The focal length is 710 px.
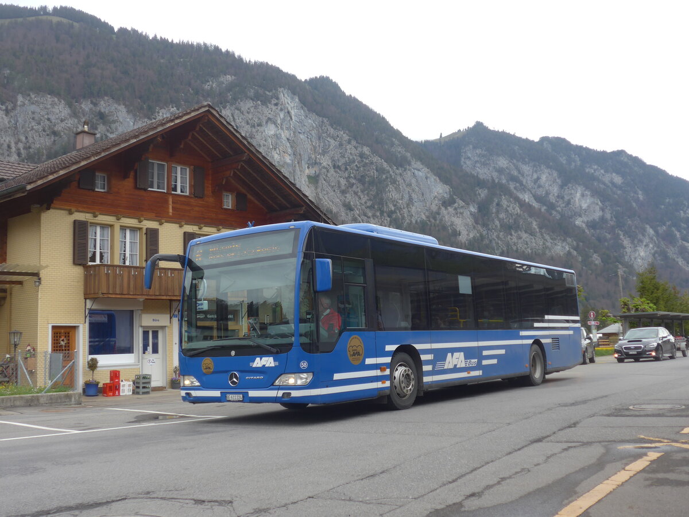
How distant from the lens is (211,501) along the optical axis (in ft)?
18.7

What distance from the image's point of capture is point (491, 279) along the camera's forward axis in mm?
16047

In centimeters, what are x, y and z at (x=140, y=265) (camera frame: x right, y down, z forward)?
(-710, 25, 2480)

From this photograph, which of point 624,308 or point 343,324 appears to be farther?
point 624,308

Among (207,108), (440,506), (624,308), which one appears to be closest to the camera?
(440,506)

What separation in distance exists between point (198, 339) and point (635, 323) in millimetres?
53300

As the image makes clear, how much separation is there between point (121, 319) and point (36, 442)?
15.1 metres

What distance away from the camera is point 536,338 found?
17891 mm

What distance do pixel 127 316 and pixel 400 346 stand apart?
14738 millimetres

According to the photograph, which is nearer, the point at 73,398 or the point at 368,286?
the point at 368,286

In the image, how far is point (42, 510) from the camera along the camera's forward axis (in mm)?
5512

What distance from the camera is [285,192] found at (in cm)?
2902

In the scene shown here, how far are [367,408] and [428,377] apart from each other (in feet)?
4.18

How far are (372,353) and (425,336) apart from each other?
73.2 inches

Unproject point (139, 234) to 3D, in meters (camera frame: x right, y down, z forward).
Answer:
(-7.28, -0.87, 25.27)

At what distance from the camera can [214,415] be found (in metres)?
13.1

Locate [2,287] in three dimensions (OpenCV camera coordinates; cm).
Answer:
(-1150, 97, 2386)

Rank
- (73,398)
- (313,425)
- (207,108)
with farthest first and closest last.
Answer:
(207,108)
(73,398)
(313,425)

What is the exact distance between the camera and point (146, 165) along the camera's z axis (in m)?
25.4

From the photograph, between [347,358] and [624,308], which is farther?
[624,308]

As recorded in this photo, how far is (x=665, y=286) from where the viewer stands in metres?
65.1

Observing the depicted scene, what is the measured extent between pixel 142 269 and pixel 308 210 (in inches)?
319

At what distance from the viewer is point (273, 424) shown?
440 inches
